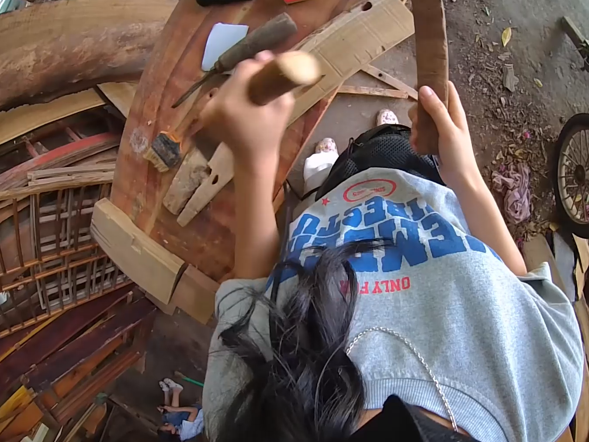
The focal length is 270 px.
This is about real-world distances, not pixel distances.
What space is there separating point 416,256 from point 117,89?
55.09 inches

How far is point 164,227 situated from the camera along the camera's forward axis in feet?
1.58

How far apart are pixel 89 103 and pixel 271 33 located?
1286 mm

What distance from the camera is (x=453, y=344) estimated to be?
0.15 meters

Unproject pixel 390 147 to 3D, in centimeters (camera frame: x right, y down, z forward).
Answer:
(13.4, -10.5, 35.2)

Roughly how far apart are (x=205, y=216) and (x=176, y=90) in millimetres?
223

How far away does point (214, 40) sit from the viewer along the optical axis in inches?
12.93

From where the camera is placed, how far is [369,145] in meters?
0.36

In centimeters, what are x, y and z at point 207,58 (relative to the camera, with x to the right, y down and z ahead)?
(-14.0, -24.7, 34.1)

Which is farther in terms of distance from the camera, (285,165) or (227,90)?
(285,165)

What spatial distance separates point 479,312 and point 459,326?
0.74 inches

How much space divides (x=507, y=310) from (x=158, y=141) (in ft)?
1.66

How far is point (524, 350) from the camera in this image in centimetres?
12.7

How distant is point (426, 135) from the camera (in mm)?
258

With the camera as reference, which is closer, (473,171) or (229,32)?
(473,171)

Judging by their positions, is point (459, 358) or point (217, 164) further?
point (217, 164)

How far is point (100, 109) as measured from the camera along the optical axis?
3.891 ft

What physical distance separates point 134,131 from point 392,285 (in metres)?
0.49

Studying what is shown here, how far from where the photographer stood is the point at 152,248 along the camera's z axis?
0.47 metres

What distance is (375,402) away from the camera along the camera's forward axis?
0.471 feet

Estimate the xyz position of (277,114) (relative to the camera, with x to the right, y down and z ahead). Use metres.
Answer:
(-0.017, -0.093, 0.222)

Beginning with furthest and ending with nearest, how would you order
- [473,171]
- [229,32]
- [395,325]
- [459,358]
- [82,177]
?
[82,177] > [229,32] > [473,171] > [395,325] > [459,358]

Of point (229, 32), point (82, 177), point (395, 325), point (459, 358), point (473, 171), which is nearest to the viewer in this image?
point (459, 358)
